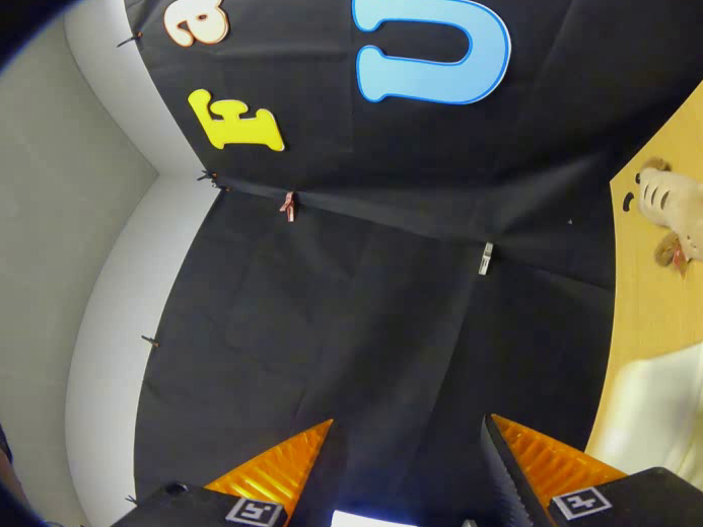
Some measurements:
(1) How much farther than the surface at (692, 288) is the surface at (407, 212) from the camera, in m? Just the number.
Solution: 0.796
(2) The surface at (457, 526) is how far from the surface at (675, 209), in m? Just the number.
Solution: 1.042
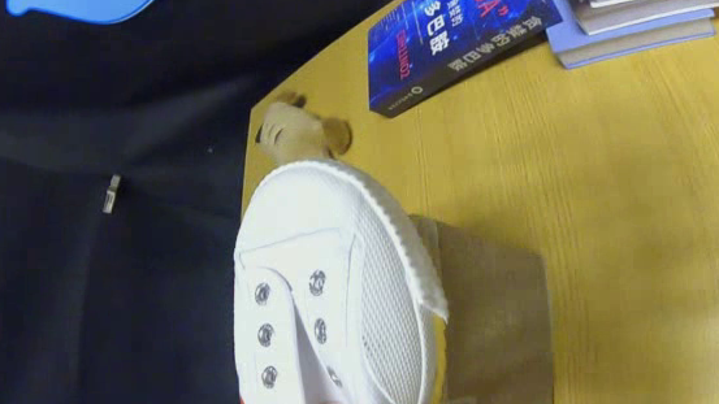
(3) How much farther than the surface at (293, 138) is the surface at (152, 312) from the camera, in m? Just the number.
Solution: 0.318
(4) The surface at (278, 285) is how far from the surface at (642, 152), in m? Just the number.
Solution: 0.309
